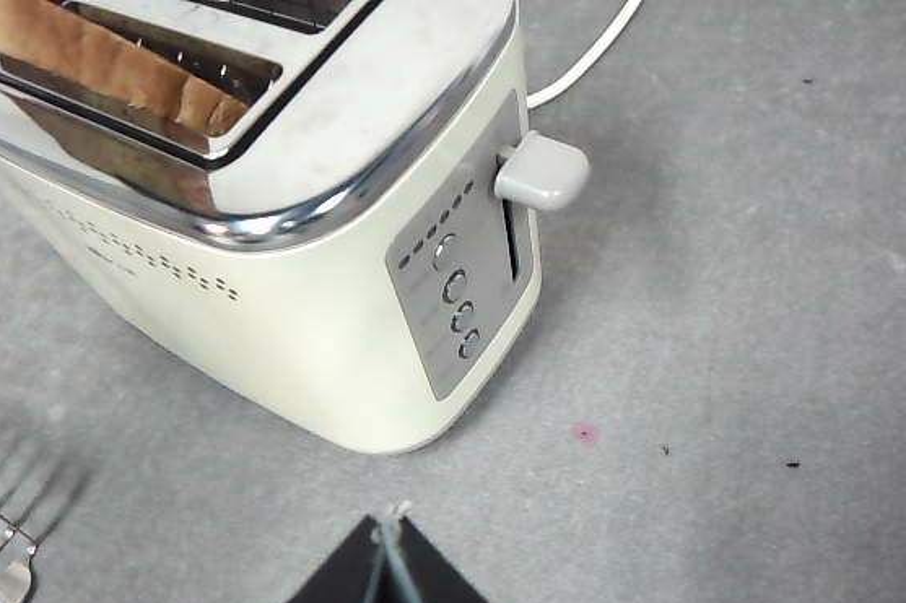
How far ahead, along the approach direction, is the button at 456,285 from the gripper fingers in cm? Answer in JSON.
Answer: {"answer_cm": 16.7}
For the fingers to point straight at the button at 456,285, how much horizontal and vertical travel is needed in cm? Answer in JSON. Use signs: + is right and down.
Answer: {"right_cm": 2.3, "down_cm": -0.6}
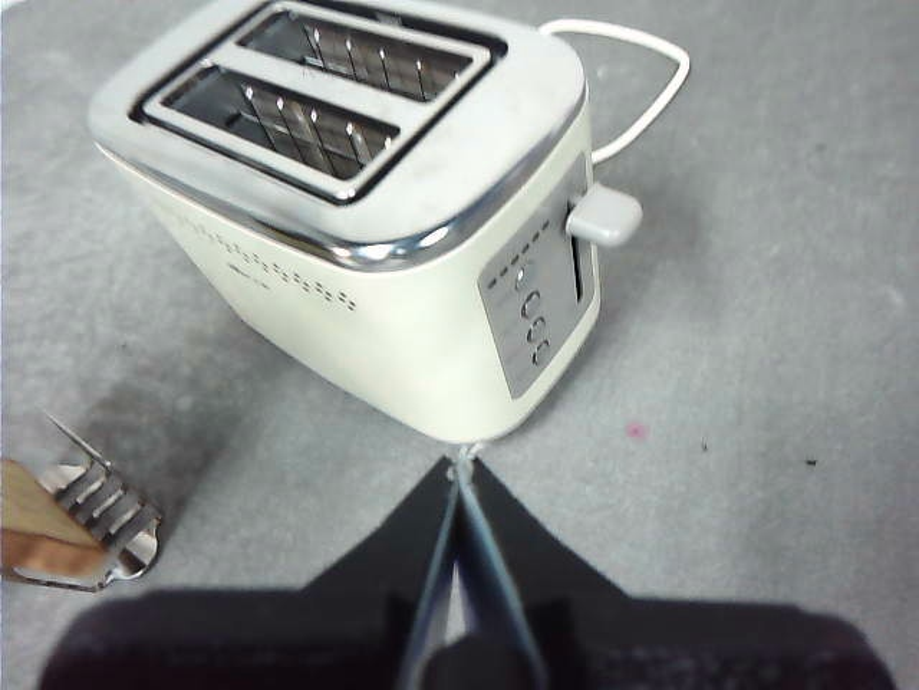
How far ahead, along the approach direction, is the button at 532,302 from the gripper fingers in cm? Answer in JSON.
Answer: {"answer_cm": 17.8}
For the fingers to point straight at the toaster at 371,173, how much horizontal and vertical travel is needed in cm? Answer in JSON. Positive means right and down.
Answer: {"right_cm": -4.0, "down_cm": -4.2}
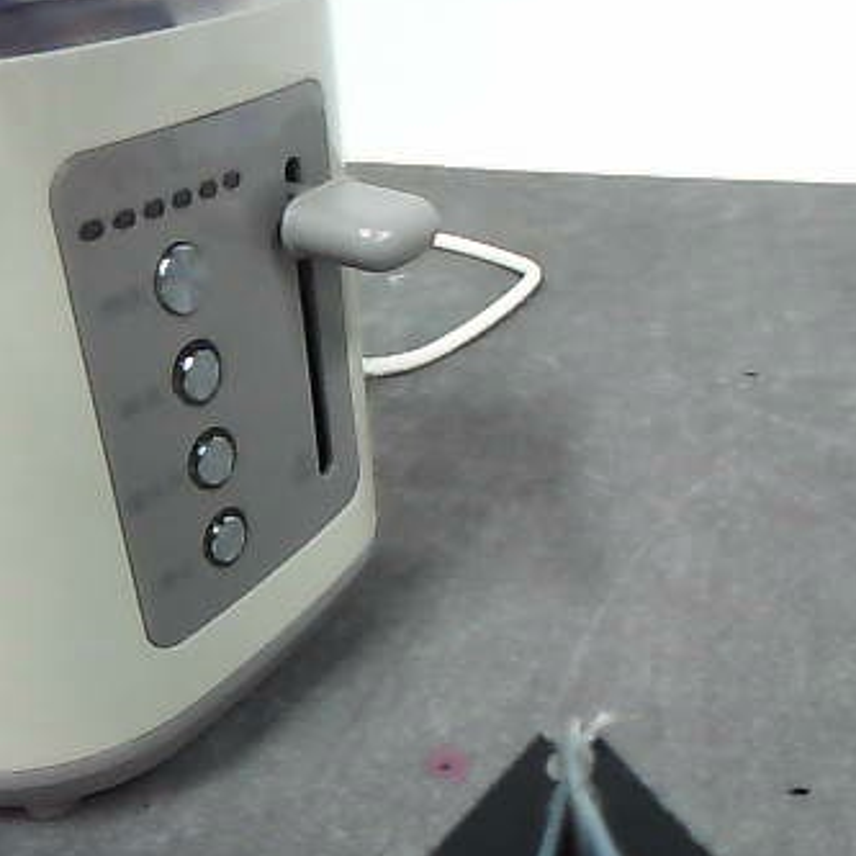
How far ahead, along the approach direction, is the button at 183,273 from the gripper fingers in cm? Answer in JSON.
Answer: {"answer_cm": 12.6}
For the fingers to point straight at the button at 183,273, how much horizontal and vertical travel is needed in cm? Answer in JSON. Positive means right and down.
Answer: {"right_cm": -8.2, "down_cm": -3.6}
